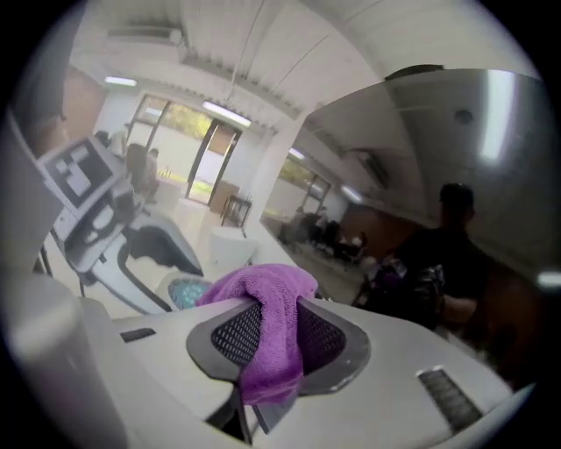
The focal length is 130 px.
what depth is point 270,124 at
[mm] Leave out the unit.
3028

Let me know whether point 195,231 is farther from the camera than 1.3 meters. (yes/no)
Yes

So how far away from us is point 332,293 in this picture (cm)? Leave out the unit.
27.7

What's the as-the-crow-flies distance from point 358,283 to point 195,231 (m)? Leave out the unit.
2.900

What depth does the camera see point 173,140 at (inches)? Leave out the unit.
101.3

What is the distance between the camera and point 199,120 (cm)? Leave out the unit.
263.5

